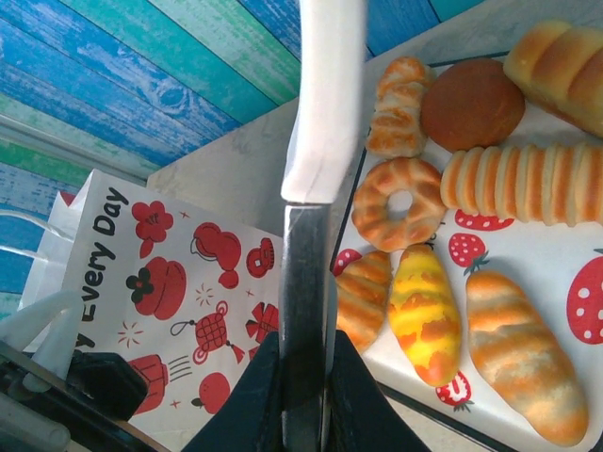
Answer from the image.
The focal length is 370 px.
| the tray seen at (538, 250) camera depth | 0.310 m |
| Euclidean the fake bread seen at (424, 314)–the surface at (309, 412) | 0.279 m |
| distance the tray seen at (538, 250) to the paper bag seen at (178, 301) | 0.319 m |
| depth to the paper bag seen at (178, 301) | 0.339 m |
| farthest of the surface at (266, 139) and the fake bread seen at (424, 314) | the surface at (266, 139) |
